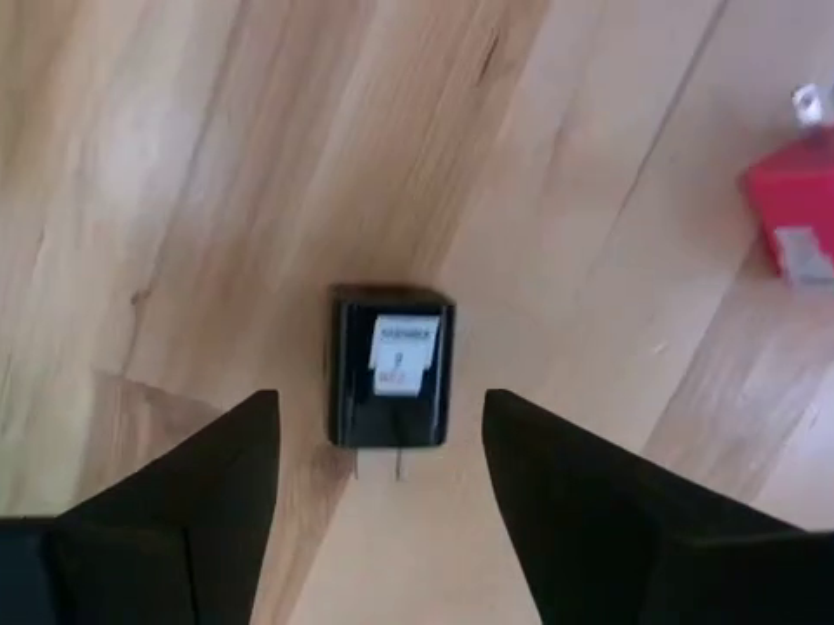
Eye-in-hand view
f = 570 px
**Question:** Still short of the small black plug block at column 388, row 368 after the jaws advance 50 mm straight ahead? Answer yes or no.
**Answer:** no

